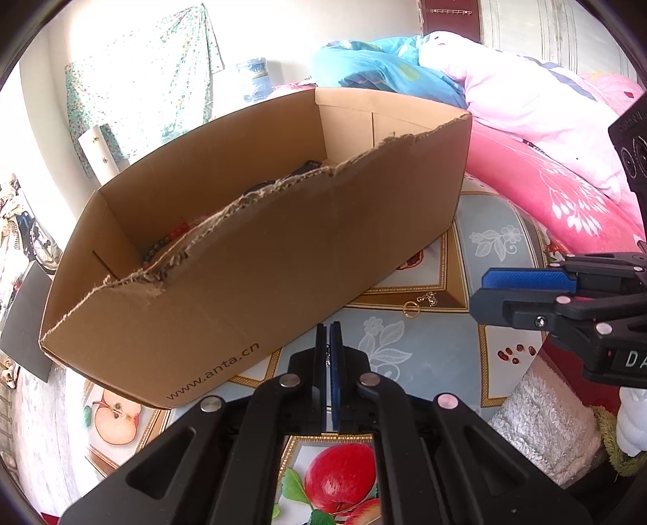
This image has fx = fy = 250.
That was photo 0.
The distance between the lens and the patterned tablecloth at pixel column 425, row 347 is 6 inches.
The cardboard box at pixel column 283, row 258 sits 4 inches from the camera.
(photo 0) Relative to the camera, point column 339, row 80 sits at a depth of 16 inches.
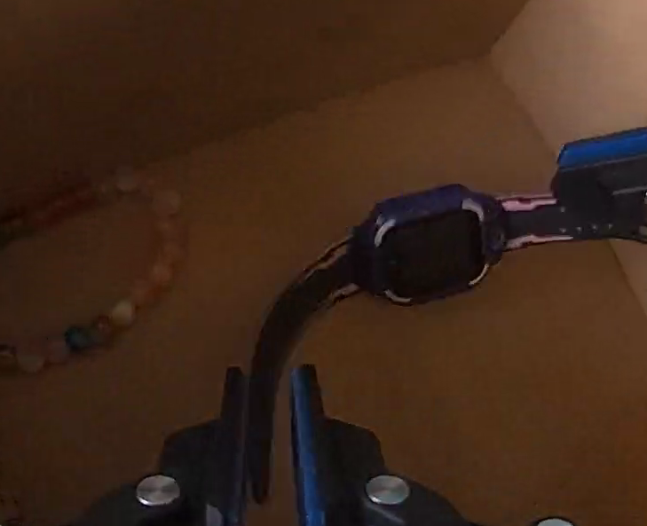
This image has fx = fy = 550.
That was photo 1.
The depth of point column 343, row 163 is 9 inches.
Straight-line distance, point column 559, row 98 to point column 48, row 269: 10 inches.
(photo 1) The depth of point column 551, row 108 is 10 inches.
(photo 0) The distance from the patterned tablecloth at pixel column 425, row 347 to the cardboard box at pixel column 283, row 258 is 4 inches.
